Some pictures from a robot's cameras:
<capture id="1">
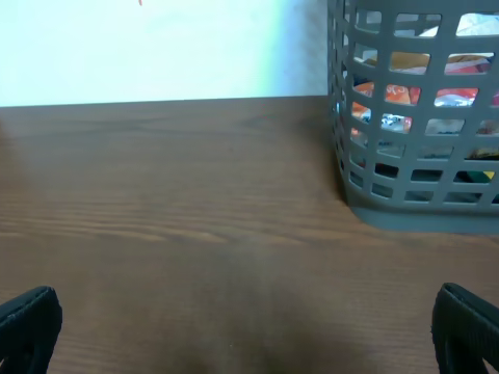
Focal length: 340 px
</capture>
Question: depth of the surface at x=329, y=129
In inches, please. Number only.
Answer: 20.0

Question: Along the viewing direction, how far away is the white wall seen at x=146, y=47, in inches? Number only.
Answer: 22.2

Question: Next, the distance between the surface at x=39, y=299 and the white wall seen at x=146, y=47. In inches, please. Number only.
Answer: 22.3

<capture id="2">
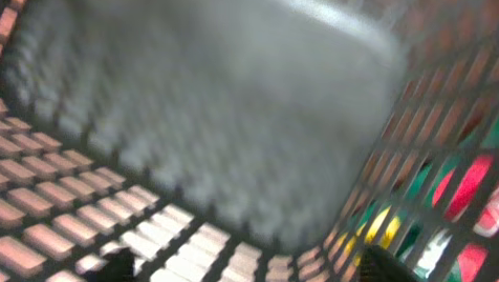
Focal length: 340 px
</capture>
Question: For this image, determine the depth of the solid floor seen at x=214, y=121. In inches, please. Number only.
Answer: 12.8

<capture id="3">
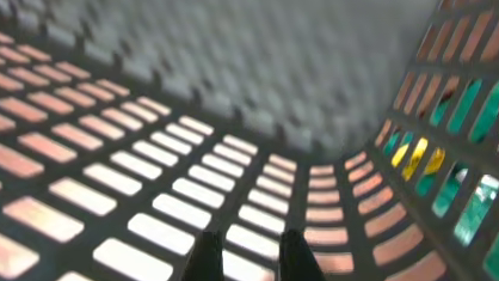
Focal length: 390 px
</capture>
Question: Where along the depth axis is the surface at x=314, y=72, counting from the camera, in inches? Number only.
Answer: 11.6

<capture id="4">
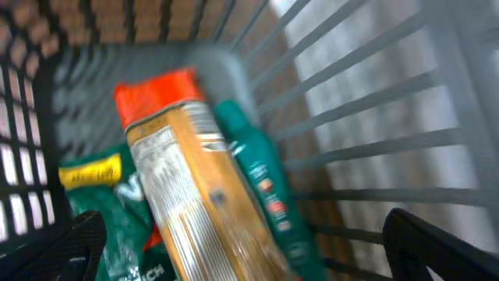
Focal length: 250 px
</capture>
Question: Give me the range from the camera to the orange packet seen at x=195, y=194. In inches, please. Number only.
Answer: 8.1

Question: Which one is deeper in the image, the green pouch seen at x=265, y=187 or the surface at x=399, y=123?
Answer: green pouch seen at x=265, y=187

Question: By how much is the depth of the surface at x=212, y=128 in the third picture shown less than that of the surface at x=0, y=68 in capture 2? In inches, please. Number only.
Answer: 1.9

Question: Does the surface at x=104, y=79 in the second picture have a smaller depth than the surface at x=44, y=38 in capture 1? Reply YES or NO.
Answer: YES

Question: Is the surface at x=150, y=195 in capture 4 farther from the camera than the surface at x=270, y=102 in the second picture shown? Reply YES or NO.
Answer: NO

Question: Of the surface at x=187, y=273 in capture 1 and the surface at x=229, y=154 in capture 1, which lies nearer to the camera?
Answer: surface at x=187, y=273 in capture 1

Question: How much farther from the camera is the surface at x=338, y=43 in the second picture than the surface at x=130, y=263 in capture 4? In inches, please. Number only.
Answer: 3.6

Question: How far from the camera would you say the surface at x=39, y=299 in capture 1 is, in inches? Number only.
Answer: 3.2

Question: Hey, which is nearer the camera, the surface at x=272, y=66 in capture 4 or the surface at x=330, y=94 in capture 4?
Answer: surface at x=330, y=94 in capture 4

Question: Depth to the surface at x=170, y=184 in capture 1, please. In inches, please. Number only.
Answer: 16.1

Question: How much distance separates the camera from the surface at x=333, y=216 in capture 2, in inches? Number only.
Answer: 12.1

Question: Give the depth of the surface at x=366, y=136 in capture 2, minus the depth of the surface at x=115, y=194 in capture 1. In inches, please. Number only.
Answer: -3.6

